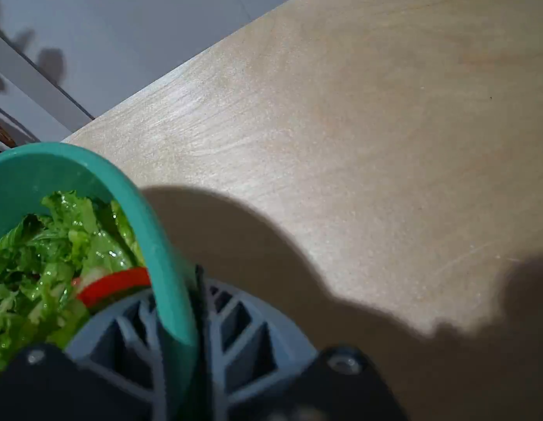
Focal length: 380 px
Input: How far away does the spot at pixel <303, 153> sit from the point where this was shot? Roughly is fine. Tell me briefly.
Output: The spot at pixel <303, 153> sits 19 centimetres from the camera.
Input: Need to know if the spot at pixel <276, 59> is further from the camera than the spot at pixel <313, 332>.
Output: Yes
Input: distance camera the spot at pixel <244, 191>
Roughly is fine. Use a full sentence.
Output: The spot at pixel <244, 191> has a depth from the camera of 19 centimetres.
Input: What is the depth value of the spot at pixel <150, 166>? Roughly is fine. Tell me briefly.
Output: The depth of the spot at pixel <150, 166> is 22 centimetres.
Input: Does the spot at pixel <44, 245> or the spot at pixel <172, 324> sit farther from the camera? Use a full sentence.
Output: Out of the spot at pixel <44, 245> and the spot at pixel <172, 324>, the one further from the camera is the spot at pixel <44, 245>.
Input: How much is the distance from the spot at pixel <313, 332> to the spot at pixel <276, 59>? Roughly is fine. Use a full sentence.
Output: Going straight from the spot at pixel <313, 332> to the spot at pixel <276, 59> covers 16 centimetres.
